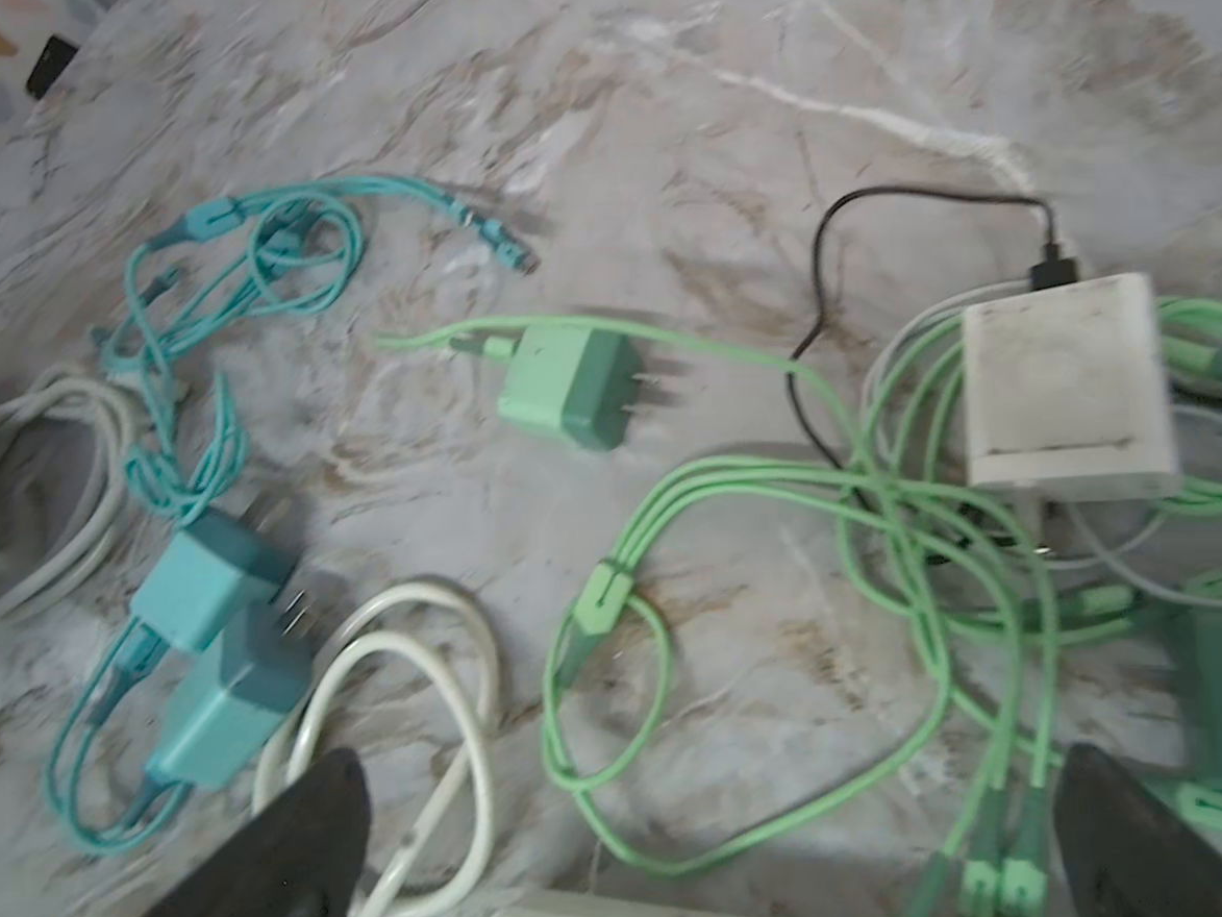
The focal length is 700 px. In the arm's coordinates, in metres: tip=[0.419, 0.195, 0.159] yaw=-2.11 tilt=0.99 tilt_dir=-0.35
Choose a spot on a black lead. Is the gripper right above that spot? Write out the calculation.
Black lead: pixel (823, 274)
Where the gripper would land: (840, 793)
Gap right in the picture ~ 0.006 m, after correcting for the viewing angle (in raw pixels, the point is left of the landing spot)
Gap up in the picture ~ 0.176 m
Picture right, in the arm's axes = (cos(yaw), sin(yaw)) = (cos(-2.11), sin(-2.11)) = (-0.513, -0.858)
Picture up, in the arm's axes = (-sin(yaw), cos(yaw)) = (0.858, -0.513)
Move = gap right * picture right + gap up * picture up = 0.006 * (-0.513, -0.858) + 0.176 * (0.858, -0.513) = (0.148, -0.095) m
New position = tip + move = (0.419, 0.195) + (0.148, -0.095) = (0.567, 0.100) m
Length of the move = sqrt(0.148**2 + (-0.095)**2) = 0.176 m
Lined up (within 0.02 m)? 0.176 >= 0.02, so no
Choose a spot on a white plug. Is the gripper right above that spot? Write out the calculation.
White plug: pixel (1069, 385)
Where the gripper would land: (840, 793)
Gap right in the picture ~ 0.079 m
Gap up in the picture ~ 0.098 m
Picture right, in the arm's axes = (cos(yaw), sin(yaw)) = (cos(-2.11), sin(-2.11)) = (-0.513, -0.858)
Picture up, in the arm's axes = (-sin(yaw), cos(yaw)) = (0.858, -0.513)
Move = gap right * picture right + gap up * picture up = 0.079 * (-0.513, -0.858) + 0.098 * (0.858, -0.513) = (0.044, -0.118) m
New position = tip + move = (0.419, 0.195) + (0.044, -0.118) = (0.463, 0.077) m
Length of the move = sqrt(0.044**2 + (-0.118)**2) = 0.126 m
Lined up (within 0.02 m)? 0.126 >= 0.02, so no
